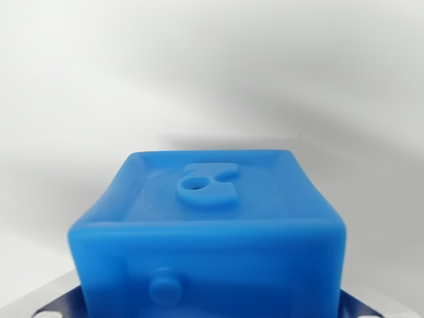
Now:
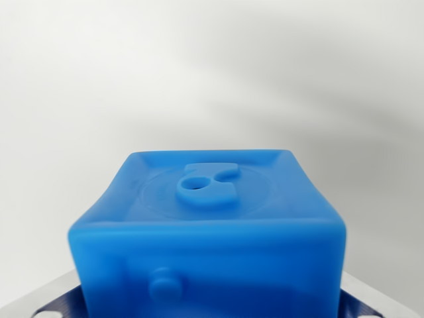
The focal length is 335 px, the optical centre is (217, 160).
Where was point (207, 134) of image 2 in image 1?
out of view
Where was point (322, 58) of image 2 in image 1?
out of view
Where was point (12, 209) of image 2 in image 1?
out of view
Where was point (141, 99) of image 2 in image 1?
out of view
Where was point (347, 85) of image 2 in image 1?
out of view
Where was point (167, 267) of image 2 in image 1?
moved
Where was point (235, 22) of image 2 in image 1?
out of view
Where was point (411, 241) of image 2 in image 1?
out of view
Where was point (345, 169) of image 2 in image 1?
out of view
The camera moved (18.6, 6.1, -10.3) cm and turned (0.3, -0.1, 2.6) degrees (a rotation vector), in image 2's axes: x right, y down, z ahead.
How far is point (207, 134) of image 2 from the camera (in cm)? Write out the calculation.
Match in image 1: out of view, so can't triangulate
Depth by eye ≈ 25.7 cm
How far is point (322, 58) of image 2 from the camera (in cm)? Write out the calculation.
Match in image 1: out of view, so can't triangulate
Depth by eye ≈ 24.2 cm
